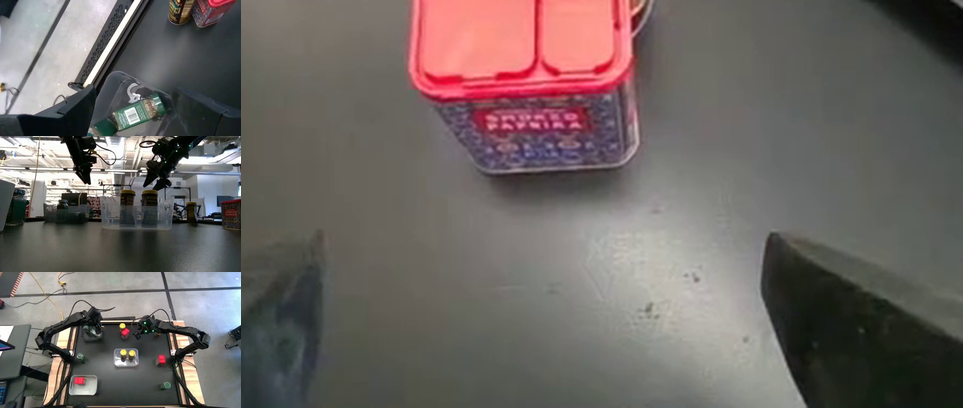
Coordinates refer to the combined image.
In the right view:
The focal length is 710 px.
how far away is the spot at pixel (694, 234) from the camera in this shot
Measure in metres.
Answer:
The depth is 0.270 metres.
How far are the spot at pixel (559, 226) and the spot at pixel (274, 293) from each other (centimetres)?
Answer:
Just about 19.1 centimetres.
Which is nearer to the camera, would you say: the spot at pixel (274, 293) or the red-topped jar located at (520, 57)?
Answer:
The spot at pixel (274, 293) is closer to the camera.
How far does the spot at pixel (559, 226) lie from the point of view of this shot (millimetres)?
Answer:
Around 273 millimetres.
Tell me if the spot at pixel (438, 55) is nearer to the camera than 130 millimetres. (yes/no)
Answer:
No
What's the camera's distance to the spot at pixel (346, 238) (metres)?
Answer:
Roughly 0.275 metres from the viewpoint.
